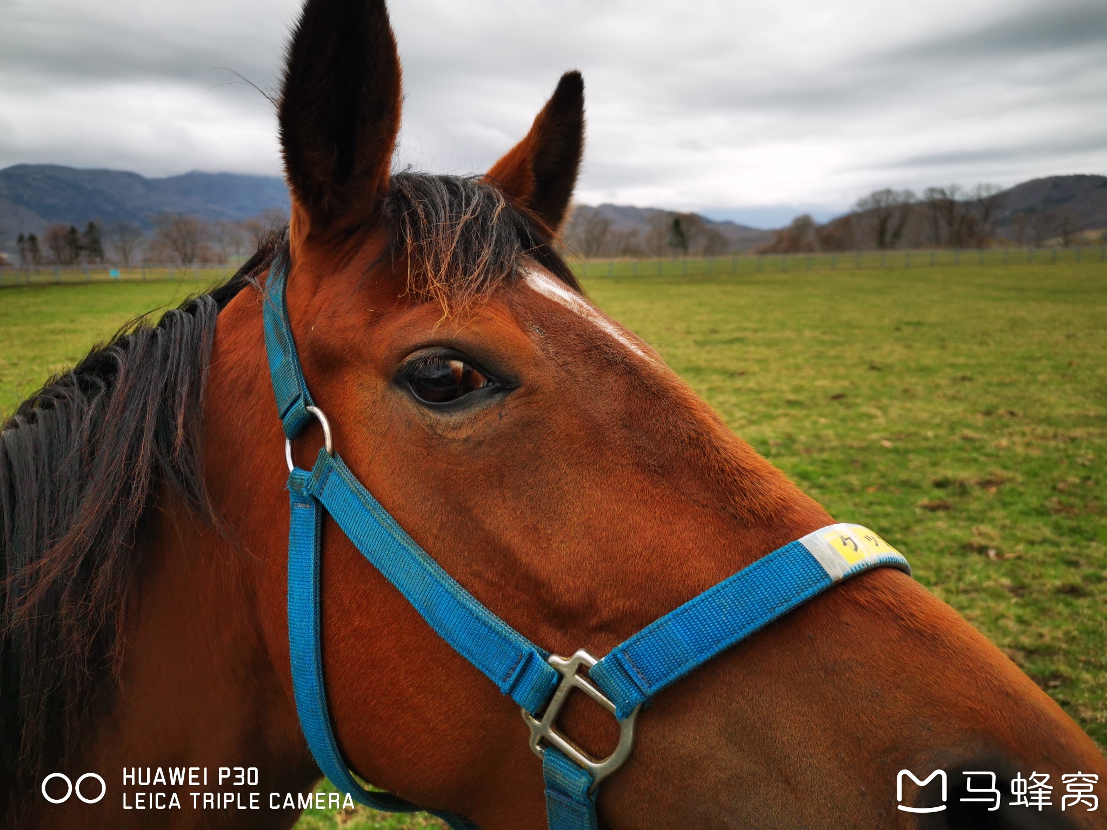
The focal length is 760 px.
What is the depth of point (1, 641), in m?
0.506
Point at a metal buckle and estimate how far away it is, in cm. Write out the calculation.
Location: (556, 708)
Edge pixels: (551, 654), (604, 778)
Size in pixels = √((604 − 551)² + (778 − 654)²) = 135 px
Real size ≈ 7.5 cm
Distance = focal length × real size ÷ size in pixels = 760 × 7.5 ÷ 135 = 42.2 cm
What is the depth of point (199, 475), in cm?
51.5
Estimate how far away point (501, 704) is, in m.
0.447
